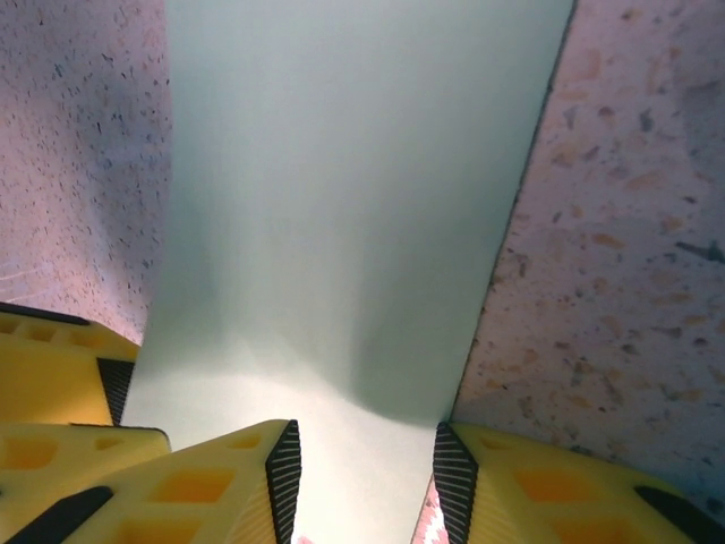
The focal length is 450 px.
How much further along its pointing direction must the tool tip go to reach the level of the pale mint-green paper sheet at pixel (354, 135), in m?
0.02
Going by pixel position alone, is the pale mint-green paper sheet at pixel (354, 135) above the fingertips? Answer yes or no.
Yes
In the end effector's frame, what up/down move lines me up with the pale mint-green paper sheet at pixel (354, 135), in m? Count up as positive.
0.06
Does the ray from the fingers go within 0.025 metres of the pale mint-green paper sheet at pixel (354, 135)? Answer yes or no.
No
